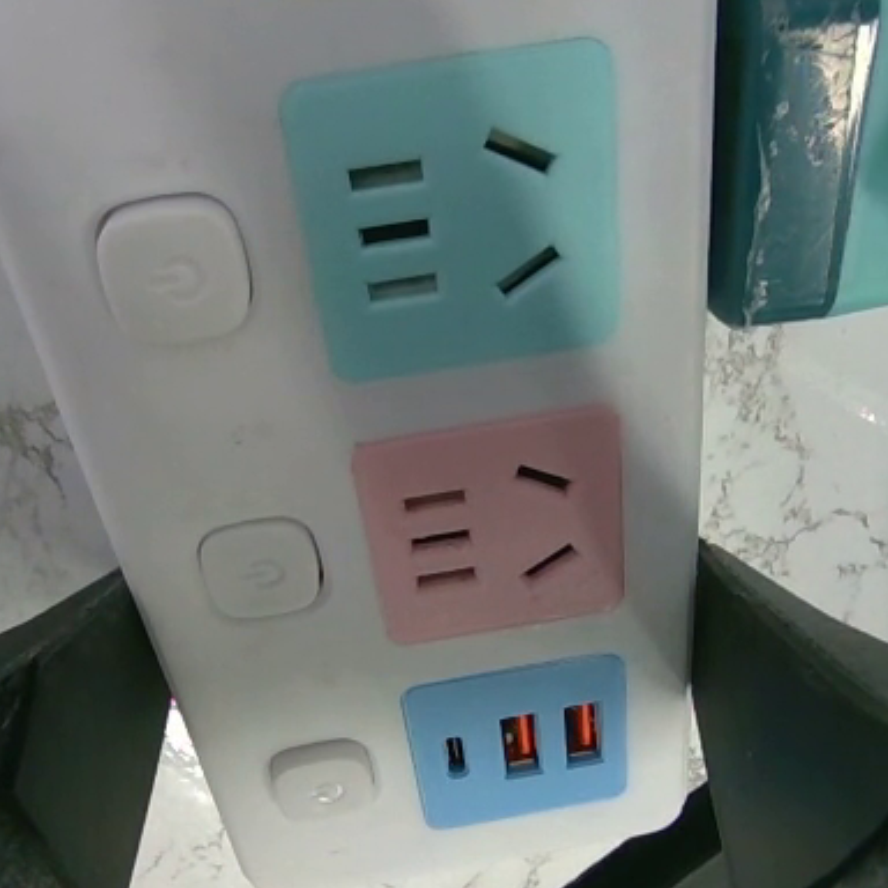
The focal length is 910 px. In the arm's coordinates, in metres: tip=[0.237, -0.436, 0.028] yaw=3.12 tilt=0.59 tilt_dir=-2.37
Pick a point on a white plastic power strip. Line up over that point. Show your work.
White plastic power strip: at (151, 128)
Where the gripper would land: (428, 568)
Error right in the picture ~ -0.037 m
Error up in the picture ~ 0.073 m
Picture right, in the arm's axes = (cos(yaw), sin(yaw)) = (cos(3.12), sin(3.12)) = (-1.000, 0.022)
Picture up, in the arm's axes = (-sin(yaw), cos(yaw)) = (-0.022, -1.000)
Move = error right * picture right + error up * picture up = -0.037 * (-1.000, 0.022) + 0.073 * (-0.022, -1.000) = (0.035, -0.074) m
Target = tip + move = (0.237, -0.436) + (0.035, -0.074) = (0.272, -0.510) m
Distance to move = sqrt(0.035**2 + (-0.074)**2) = 0.082 m
Lined up before the move (within 0.02 m)? 0.082 >= 0.02, so no
